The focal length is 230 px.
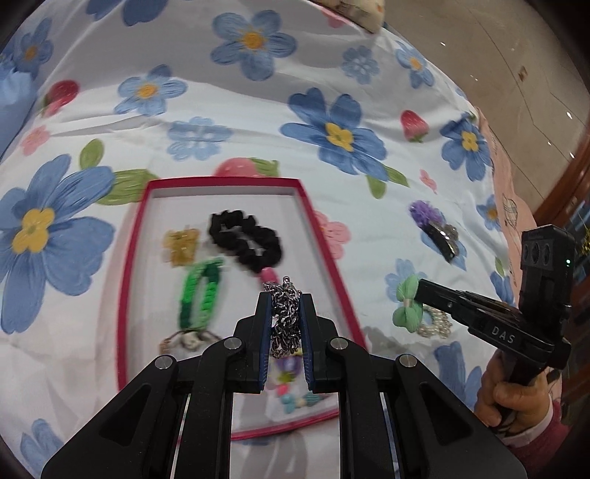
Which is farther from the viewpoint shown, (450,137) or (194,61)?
(450,137)

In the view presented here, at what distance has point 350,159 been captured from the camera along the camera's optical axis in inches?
17.54

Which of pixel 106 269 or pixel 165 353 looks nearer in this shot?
pixel 165 353

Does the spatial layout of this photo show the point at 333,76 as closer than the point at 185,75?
No

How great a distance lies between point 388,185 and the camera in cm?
43.9

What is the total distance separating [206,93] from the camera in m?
0.360

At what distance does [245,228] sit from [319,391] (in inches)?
8.23

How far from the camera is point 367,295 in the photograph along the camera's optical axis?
262 mm

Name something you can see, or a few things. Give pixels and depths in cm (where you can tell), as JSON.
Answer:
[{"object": "red-rimmed tray", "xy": [313, 258], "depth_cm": 27.1}, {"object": "black scrunchie", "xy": [245, 240], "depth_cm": 24.4}, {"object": "purple hair clip", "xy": [425, 213], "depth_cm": 39.9}, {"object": "green chain bracelet", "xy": [201, 291]}, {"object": "green bow", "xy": [406, 306], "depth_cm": 16.8}, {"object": "floral bedsheet", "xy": [229, 100], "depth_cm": 38.4}]

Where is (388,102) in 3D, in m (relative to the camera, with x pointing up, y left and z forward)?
(0.390, -0.290, 0.495)

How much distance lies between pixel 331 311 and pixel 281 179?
190 millimetres

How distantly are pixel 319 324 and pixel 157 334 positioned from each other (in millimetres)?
161

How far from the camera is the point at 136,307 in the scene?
178mm

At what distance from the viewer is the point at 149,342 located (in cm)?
16.5

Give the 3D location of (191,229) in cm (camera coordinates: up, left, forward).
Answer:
(1.4, 10.0, 23.2)

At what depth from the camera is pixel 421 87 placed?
0.471m

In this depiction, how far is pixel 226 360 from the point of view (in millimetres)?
70

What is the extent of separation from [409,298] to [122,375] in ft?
0.813
